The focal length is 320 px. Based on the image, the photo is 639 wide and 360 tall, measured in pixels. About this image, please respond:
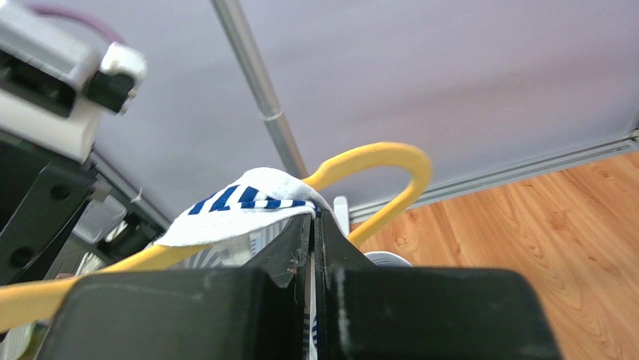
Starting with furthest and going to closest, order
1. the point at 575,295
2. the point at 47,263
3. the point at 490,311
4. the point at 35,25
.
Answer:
the point at 575,295
the point at 47,263
the point at 35,25
the point at 490,311

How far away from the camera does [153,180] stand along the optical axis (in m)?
0.653

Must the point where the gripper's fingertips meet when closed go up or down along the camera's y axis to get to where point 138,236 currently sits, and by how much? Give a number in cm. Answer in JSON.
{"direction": "down", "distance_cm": 7.2}

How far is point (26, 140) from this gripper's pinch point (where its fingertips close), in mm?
148

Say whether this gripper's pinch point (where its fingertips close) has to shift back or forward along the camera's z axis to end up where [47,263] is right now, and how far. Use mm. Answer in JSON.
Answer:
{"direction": "forward", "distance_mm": 20}

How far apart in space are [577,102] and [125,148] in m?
0.857

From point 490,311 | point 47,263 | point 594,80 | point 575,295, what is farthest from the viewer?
point 594,80

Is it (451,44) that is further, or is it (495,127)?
(495,127)

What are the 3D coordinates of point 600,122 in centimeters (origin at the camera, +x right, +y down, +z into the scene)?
(57.7, -11.4, 64.3)

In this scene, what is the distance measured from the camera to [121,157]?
0.607 m

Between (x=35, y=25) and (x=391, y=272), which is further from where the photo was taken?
(x=35, y=25)

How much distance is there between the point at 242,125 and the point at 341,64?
8.07 inches

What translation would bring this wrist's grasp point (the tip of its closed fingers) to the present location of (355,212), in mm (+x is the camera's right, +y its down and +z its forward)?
(91, 58, 570)

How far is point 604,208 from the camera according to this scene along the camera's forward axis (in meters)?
0.544

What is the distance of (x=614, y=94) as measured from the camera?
603 mm

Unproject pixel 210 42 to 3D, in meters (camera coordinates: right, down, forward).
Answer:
(-0.156, -0.205, 0.480)

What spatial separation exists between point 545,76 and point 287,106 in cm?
46.0

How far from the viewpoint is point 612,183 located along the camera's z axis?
1.870ft

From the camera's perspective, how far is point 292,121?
22.90 inches

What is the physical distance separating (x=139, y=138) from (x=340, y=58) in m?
0.386

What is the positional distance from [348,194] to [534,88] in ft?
1.330

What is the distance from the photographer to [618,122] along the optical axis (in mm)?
649

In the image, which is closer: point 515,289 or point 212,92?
point 515,289

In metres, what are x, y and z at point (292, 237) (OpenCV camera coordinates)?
(-0.007, 0.019, 0.104)

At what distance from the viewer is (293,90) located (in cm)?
54.1

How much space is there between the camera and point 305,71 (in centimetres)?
52.2

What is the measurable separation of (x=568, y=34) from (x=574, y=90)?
12.3 centimetres
